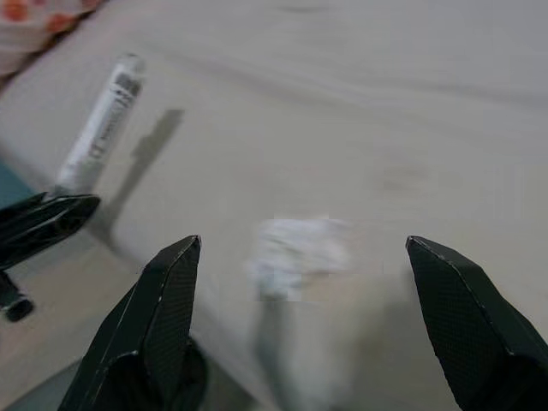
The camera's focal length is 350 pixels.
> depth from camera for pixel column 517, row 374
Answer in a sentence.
The estimated depth of pixel column 517, row 374 from the camera is 0.066 m.
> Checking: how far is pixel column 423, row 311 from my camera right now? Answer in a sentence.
In camera coordinates, pixel column 423, row 311 has a depth of 0.098 m.
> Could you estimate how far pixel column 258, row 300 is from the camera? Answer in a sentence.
Pixel column 258, row 300 is at a depth of 0.171 m.
